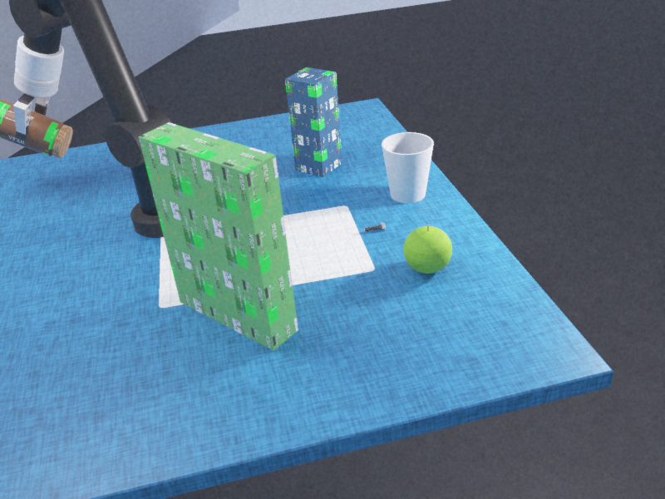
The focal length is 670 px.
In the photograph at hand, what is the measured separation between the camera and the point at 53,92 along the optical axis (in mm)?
1202

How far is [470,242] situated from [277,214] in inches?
15.69

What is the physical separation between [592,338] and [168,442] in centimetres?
171.7

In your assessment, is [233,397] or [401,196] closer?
[233,397]

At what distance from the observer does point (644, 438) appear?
1.825m

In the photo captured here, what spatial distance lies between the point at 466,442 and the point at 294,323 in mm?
1109

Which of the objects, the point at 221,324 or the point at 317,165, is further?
the point at 317,165

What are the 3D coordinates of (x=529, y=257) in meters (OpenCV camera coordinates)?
(0.750, 0.030, 2.556)

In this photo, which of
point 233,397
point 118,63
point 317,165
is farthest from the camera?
point 317,165

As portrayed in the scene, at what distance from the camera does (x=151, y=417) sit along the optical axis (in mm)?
827

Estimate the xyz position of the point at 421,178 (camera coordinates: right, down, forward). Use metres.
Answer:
(0.158, -0.126, 1.184)

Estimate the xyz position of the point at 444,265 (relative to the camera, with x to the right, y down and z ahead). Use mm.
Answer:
(168, 24, 1009)

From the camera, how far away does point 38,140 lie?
48.88 inches

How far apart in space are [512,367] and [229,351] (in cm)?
37.5

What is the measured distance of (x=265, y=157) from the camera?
78.4cm

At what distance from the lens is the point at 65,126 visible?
1264 mm

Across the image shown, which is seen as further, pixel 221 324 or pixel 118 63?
pixel 118 63

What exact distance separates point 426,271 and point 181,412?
410 millimetres

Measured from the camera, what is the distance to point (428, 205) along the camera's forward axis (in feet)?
3.942

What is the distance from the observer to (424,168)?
1.173 m

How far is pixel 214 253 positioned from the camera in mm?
884

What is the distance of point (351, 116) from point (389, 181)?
0.403 metres

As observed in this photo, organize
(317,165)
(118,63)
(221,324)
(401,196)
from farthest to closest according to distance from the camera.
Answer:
(317,165) > (401,196) > (118,63) > (221,324)
